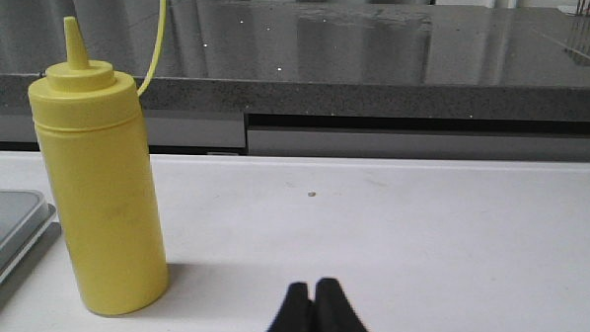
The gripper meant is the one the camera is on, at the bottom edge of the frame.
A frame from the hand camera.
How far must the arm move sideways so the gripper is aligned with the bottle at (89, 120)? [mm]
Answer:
134 millimetres to the left
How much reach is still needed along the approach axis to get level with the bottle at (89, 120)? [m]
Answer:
around 0.180 metres
